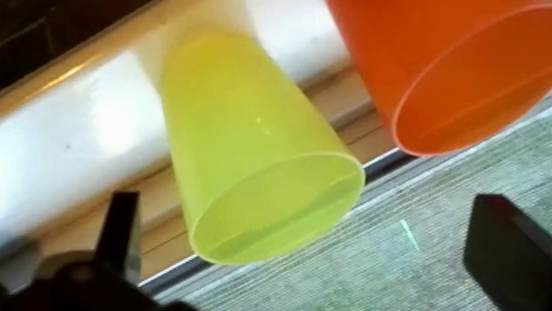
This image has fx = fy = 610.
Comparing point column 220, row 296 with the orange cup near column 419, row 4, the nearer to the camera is the orange cup near column 419, row 4.
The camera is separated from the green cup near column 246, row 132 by two hundred forty millimetres.
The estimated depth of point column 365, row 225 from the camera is three hundred seventy-three millimetres.
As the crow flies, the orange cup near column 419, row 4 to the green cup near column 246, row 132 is seventy-nine millimetres.
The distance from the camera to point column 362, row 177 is two hundred fifty-five millimetres.
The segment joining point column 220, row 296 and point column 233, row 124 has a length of one hundred sixty-five millimetres.
